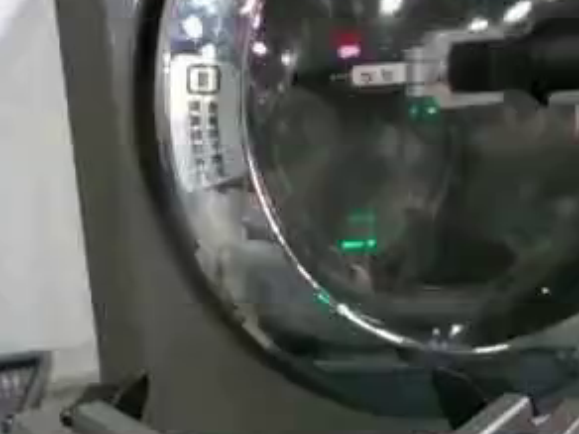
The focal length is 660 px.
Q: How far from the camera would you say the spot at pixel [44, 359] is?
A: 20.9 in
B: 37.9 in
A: B: 37.9 in
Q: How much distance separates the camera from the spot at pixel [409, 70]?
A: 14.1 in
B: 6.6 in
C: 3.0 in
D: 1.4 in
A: A: 14.1 in
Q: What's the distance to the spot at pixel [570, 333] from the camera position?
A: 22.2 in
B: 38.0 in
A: A: 22.2 in
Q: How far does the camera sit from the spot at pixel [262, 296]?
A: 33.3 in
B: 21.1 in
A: B: 21.1 in
